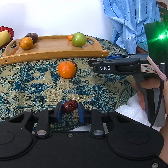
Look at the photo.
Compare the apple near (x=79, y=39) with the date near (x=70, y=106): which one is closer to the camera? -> date
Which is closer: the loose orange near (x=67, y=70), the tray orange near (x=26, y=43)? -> loose orange
